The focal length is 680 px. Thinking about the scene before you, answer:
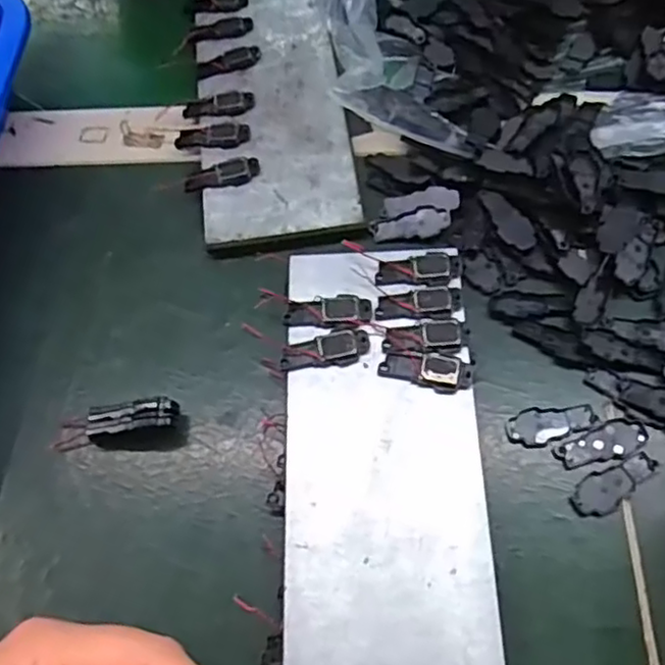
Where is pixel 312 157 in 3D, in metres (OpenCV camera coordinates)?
(-0.010, -0.092, 0.360)

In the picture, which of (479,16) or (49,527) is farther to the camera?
(479,16)

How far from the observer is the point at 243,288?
0.332 m

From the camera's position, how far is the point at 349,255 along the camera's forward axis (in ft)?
1.044

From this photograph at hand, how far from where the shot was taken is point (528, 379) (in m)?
0.304

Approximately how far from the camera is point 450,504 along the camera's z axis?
0.264 meters

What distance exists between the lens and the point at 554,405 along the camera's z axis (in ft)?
0.966

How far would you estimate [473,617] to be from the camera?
9.62 inches

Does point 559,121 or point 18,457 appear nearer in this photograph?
point 18,457

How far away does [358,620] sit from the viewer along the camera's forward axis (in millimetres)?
247

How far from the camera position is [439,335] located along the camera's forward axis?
11.57 inches

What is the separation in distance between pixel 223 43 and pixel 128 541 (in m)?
0.287

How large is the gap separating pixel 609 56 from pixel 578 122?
0.064 m

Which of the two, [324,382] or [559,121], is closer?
[324,382]

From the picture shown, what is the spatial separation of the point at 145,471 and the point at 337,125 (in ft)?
0.675

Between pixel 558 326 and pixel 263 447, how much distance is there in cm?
14.7

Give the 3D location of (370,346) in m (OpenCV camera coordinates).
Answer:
(0.017, 0.006, 0.296)

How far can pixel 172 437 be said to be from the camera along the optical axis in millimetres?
302

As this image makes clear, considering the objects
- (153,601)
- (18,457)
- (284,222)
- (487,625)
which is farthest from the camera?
(284,222)

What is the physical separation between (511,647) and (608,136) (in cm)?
25.7

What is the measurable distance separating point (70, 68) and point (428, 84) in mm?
227

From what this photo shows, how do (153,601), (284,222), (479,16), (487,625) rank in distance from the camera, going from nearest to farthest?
(487,625)
(153,601)
(284,222)
(479,16)

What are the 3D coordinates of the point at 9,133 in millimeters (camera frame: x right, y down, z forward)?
(-182, -113, 391)
